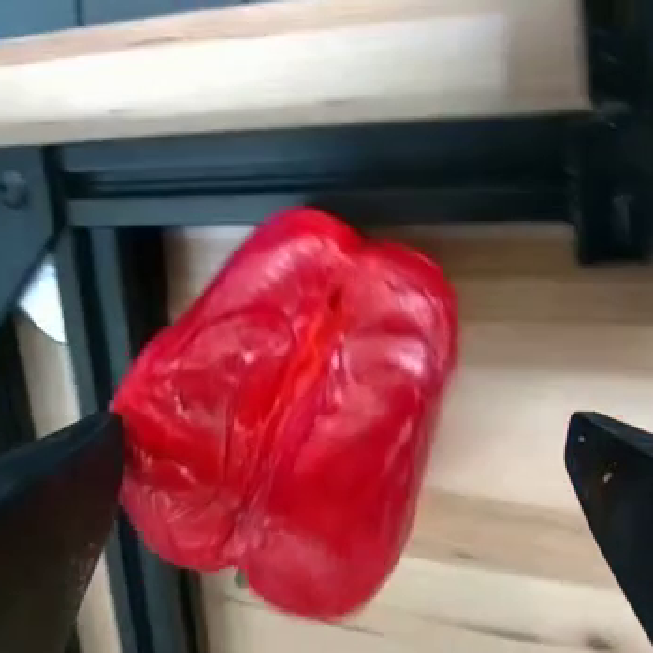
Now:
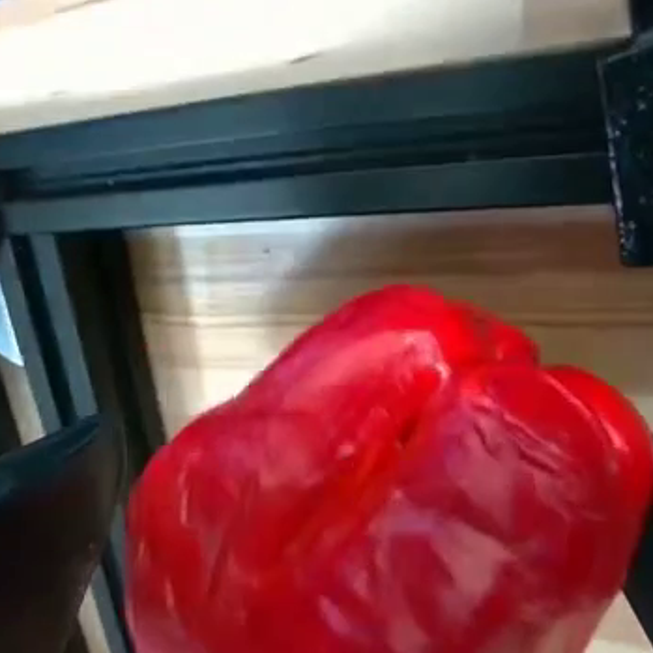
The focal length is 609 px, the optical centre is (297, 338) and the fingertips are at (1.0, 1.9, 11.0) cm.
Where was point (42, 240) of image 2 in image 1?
[101, 233]
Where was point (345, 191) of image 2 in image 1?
[360, 204]
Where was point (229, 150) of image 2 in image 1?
[267, 169]
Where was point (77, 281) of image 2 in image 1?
[128, 272]
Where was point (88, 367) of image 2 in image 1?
[131, 350]
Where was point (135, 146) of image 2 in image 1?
[189, 160]
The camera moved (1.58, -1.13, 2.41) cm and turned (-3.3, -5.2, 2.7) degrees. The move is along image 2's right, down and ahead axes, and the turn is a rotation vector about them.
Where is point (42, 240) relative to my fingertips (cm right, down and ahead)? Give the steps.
Match in image 1: (101, 233)
Lens distortion: small
With the camera's turn undone = (101, 233) rotated by (3.3, 5.2, -2.7) degrees = (153, 208)
Parallax in x = 153 - 42 = 111 px
Pixels from centre = 153 - 297 = -144 px
Depth = (focal length * move right - pixels from centre * move ahead) / parallax = (609 * 1.58 - (-144) * 2.41) / 111 = (962.22 - (-347.04)) / 111 = 1309.26 / 111 = 11.8 cm
Right of the camera = (x - centre x) * depth / focal length = (42 - 297) * 11.8 / 609 = -4.9 cm
Down from the camera = (y - centre y) * depth / focal length = (240 - 338) * 11.8 / 609 = -1.9 cm
From the fingertips = (right, down, depth) - fingertips = (-4.9, -1.9, 11.8) - (1.0, 1.9, 11.0) = (-5.9, -3.8, 0.8) cm
Would the fingertips close on that exact spot? no
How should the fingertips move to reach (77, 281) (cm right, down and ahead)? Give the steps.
Match in image 1: (128, 272)
Lens distortion: small
With the camera's turn undone = (128, 272) rotated by (3.3, 5.2, -2.7) degrees = (182, 245)
Parallax in x = 182 - 77 = 105 px
Pixels from centre = 182 - 297 = -115 px
Depth = (focal length * move right - pixels from centre * move ahead) / parallax = (609 * 1.58 - (-115) * 2.41) / 105 = (962.22 - (-277.15)) / 105 = 1239.37 / 105 = 11.8 cm
Right of the camera = (x - centre x) * depth / focal length = (77 - 297) * 11.8 / 609 = -4.3 cm
Down from the camera = (y - centre y) * depth / focal length = (281 - 338) * 11.8 / 609 = -1.1 cm
From the fingertips = (right, down, depth) - fingertips = (-4.3, -1.1, 11.8) - (1.0, 1.9, 11.0) = (-5.3, -3.0, 0.8) cm
Would the fingertips close on that exact spot? no
